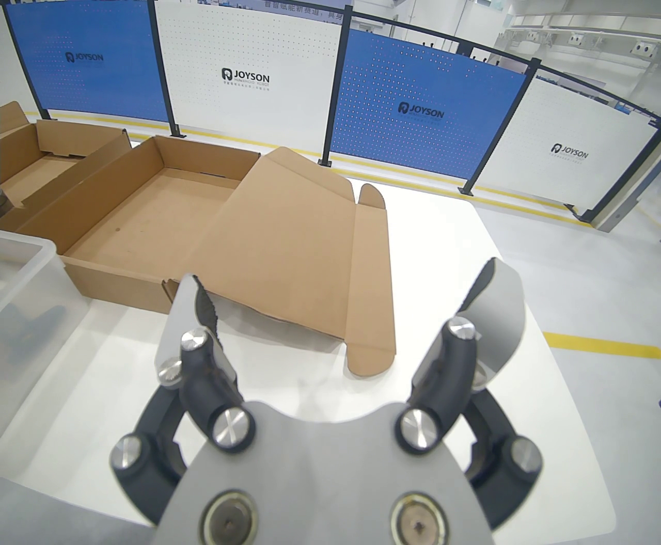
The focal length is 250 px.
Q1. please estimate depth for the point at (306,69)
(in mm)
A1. 1944mm

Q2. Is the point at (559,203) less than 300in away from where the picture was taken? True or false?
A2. True

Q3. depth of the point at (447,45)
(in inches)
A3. 71.5in

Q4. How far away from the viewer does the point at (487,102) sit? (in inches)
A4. 77.4in

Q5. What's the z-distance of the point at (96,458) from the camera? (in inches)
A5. 7.5in

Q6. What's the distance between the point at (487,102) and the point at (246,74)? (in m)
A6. 2.019m

